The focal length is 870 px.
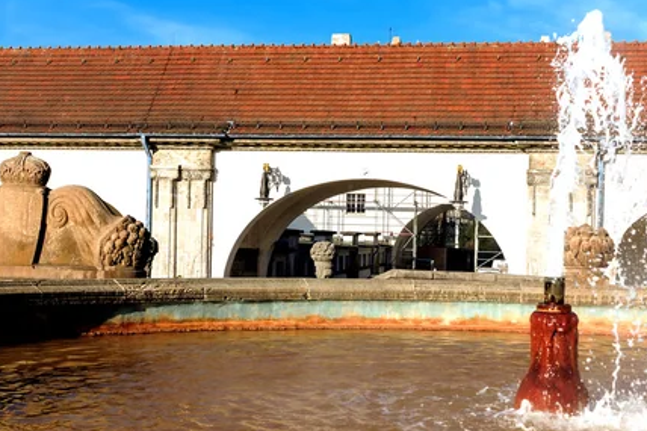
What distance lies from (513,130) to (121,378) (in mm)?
14706

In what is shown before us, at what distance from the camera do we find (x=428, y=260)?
36.5 m

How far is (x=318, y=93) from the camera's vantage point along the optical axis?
21.6 m

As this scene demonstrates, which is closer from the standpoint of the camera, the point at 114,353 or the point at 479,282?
the point at 114,353

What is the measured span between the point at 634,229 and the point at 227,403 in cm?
1776

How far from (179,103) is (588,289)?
557 inches

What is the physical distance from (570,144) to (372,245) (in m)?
21.5

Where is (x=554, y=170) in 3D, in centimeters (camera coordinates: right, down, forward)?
(521, -103, 1947)

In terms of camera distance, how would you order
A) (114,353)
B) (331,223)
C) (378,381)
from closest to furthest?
(378,381) < (114,353) < (331,223)

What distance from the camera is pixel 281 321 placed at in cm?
985

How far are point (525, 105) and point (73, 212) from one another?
1319 centimetres

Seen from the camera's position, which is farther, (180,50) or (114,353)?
(180,50)

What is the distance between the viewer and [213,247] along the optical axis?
21.4 m

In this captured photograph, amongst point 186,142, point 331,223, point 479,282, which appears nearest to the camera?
point 479,282

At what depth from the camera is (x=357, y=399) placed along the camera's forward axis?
234 inches

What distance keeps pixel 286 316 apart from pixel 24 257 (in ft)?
9.62

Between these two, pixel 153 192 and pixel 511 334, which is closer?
pixel 511 334

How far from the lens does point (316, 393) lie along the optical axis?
20.1ft

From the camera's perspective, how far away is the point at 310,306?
999 centimetres

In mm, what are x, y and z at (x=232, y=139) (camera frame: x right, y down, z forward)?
(-2196, -1817, 21042)

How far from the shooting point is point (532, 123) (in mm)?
19737

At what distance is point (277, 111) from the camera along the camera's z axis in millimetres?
21351

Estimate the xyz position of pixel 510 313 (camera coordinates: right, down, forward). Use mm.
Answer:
(2190, 1153, 10098)
